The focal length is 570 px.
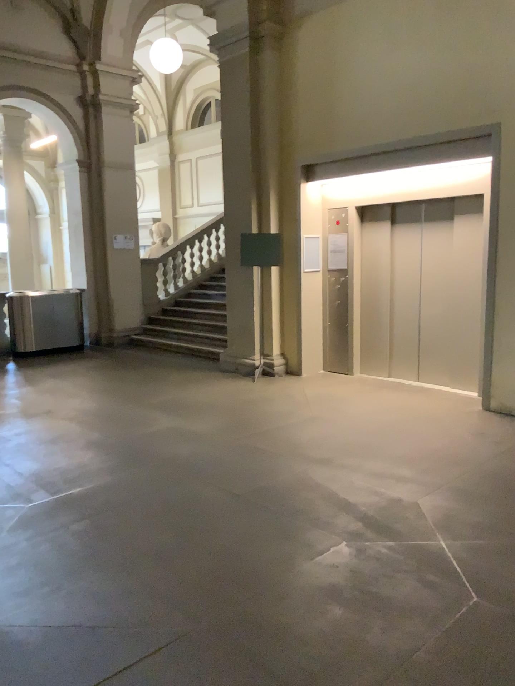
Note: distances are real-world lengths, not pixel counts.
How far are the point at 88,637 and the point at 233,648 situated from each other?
594mm

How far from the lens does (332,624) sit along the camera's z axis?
238 centimetres

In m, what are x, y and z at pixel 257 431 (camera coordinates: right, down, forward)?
(0.01, 0.83, 4.95)

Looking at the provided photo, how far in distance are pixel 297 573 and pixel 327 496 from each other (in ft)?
3.01

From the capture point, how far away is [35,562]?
2.88 m

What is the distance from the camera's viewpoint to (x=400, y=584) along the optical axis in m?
2.65

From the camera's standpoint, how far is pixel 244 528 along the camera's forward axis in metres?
3.22

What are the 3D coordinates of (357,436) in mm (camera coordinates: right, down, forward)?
(829, 838, 4723)

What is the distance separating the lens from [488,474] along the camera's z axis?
3883 mm

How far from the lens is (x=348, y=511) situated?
11.1 feet

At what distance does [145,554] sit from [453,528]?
1682 millimetres

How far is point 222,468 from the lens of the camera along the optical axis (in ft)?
13.5

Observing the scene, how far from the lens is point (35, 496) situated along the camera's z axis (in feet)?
12.0

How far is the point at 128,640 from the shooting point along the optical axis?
90.6 inches

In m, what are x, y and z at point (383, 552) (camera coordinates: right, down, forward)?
(0.65, 1.11, 2.94)

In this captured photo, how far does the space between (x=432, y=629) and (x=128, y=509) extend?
188 cm
